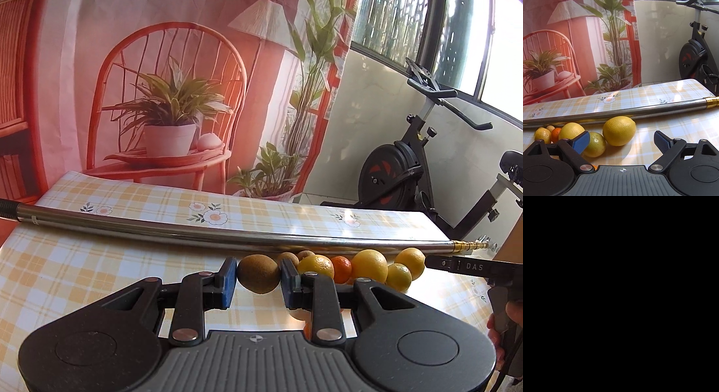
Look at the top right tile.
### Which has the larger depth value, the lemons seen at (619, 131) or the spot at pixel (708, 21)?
the spot at pixel (708, 21)

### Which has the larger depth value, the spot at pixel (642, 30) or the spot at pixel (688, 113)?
the spot at pixel (642, 30)

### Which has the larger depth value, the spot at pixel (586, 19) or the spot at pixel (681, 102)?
the spot at pixel (586, 19)

